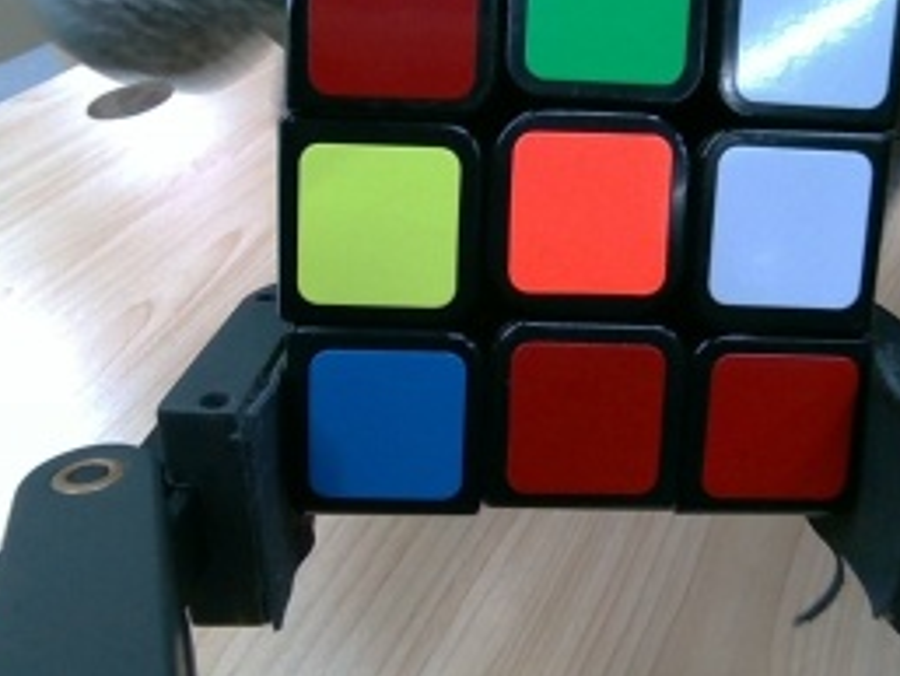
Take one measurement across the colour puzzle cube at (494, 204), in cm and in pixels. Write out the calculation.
Real span: about 6.4 cm
Opposite edges: (281, 204), (880, 204)
Apparent span = 880 - 281 = 599 px
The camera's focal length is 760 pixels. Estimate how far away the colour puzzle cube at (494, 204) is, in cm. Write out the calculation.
Depth = focal length * real span / apparent span = 760 * 6.4 / 599 = 8.1 cm
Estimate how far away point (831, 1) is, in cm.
7.8
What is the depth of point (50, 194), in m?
0.36
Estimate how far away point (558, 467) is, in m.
0.09
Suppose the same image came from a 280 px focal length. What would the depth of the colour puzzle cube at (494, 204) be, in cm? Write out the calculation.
Depth = focal length * real span / apparent span = 280 * 6.4 / 599 = 3.0 cm
